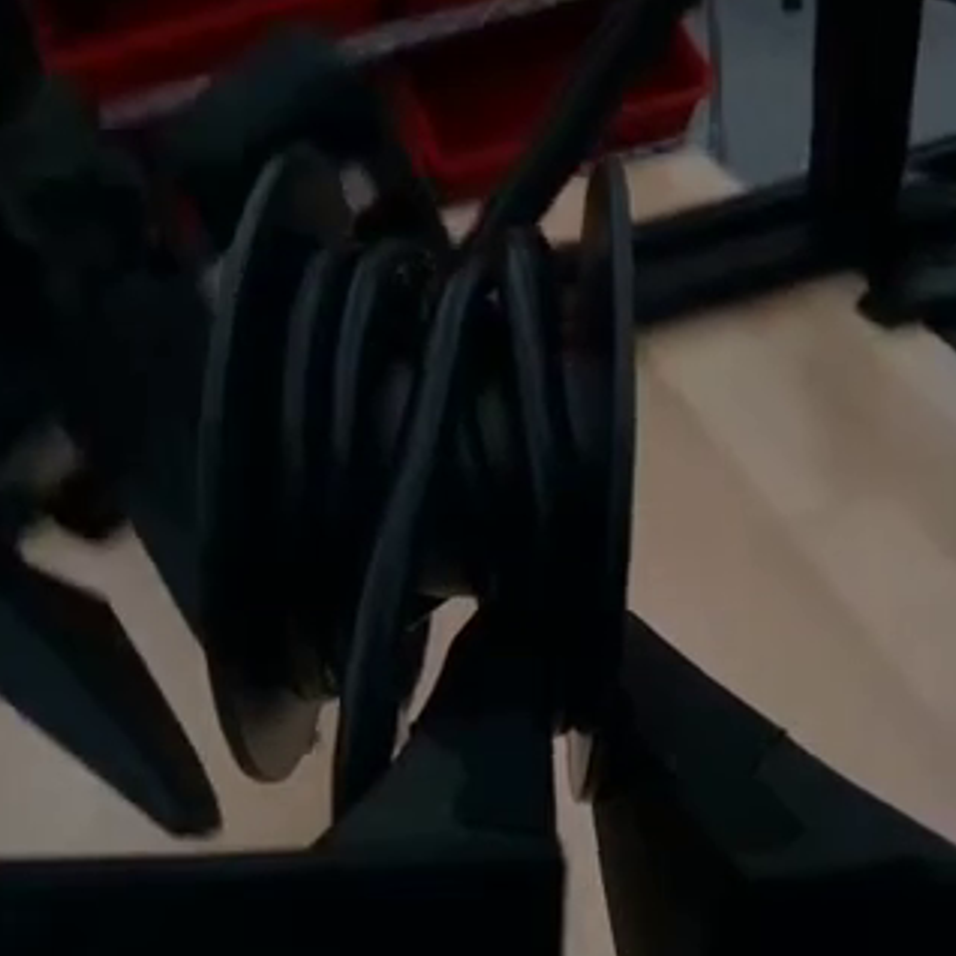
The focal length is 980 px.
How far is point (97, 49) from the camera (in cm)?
141.6
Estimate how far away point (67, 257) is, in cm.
17.5
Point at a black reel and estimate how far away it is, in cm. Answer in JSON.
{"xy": [326, 491], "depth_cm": 9.5}
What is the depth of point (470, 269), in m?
0.094
